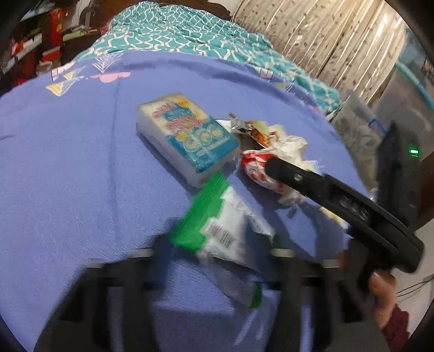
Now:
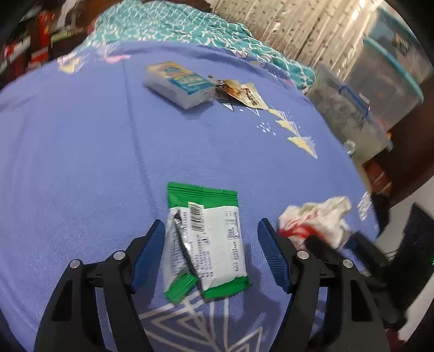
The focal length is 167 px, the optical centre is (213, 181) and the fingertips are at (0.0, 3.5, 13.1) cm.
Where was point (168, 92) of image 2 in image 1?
[168, 157]
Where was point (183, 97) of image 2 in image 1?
[190, 174]
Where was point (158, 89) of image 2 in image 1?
[155, 145]
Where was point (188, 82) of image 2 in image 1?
[199, 143]
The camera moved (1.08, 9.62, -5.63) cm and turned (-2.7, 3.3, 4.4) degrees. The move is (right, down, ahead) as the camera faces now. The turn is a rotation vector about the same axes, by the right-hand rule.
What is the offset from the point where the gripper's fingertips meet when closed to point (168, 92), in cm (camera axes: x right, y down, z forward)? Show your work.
Same point in image 1: (168, 157)
Lens distortion: too large to triangulate
Depth by eye ≈ 20.0 cm
Right of the camera ≈ -6.1 cm
Down from the camera ≈ -12.4 cm
Offset = (right, down, depth) − fingertips = (-6.1, -12.4, 20.0) − (0.0, 3.5, 13.1) = (-6.1, -15.9, 6.9) cm
Would closing now pinch that exact spot? no
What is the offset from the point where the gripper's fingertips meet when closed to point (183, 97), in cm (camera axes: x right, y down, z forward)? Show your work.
Same point in image 1: (190, 174)
Lens distortion: too large to triangulate
Depth by eye ≈ 19.5 cm
Right of the camera ≈ -3.8 cm
Down from the camera ≈ -10.9 cm
Offset = (right, down, depth) − fingertips = (-3.8, -10.9, 19.5) − (0.0, 3.5, 13.1) = (-3.8, -14.4, 6.4) cm
Would closing now pinch that exact spot? no
